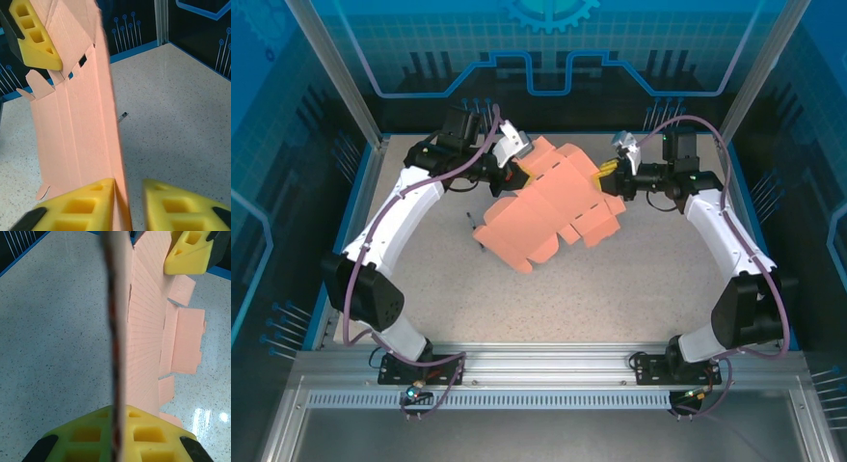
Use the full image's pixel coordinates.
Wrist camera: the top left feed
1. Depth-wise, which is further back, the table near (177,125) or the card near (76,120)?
The table
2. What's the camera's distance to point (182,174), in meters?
0.377 meters
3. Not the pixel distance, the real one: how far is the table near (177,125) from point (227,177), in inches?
6.4 inches
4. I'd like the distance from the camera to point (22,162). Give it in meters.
0.492 meters
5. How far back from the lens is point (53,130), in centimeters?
25.3 centimeters
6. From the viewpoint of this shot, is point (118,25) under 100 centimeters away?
Yes
